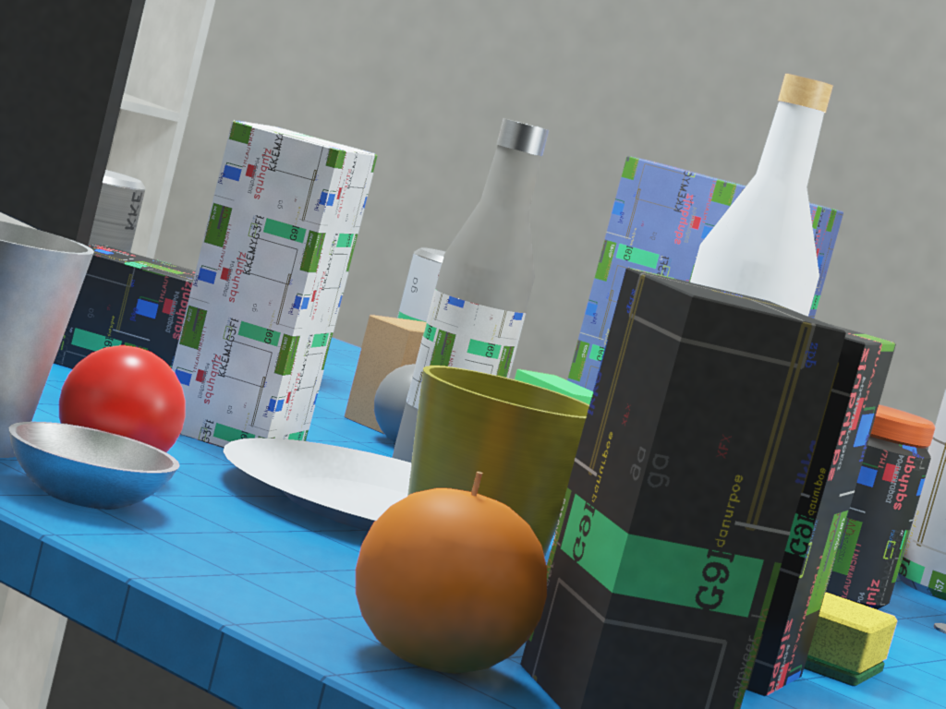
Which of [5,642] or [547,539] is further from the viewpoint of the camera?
[5,642]

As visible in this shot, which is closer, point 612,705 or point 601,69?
point 612,705

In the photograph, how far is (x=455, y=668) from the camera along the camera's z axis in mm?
878

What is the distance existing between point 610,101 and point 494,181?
3.342m

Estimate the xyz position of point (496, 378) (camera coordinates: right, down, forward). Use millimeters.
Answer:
(12, 12, 1062)

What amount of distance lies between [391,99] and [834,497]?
3425 millimetres

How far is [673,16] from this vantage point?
465.4 centimetres

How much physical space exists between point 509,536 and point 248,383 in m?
0.406

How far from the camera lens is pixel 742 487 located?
867 mm

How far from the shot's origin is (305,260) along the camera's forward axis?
123.3 cm

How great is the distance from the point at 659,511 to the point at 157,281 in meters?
0.596

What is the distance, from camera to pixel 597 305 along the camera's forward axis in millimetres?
1596

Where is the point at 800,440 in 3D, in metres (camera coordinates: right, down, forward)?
(0.136, 0.036, 0.871)

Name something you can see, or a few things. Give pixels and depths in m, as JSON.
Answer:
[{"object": "ball", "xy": [125, 396], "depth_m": 1.084}]

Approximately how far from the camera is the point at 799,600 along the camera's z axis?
1.001 meters

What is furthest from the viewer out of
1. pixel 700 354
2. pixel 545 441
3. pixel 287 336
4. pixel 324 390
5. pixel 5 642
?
pixel 5 642

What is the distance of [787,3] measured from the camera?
4.796m

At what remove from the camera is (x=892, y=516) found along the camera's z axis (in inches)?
49.27
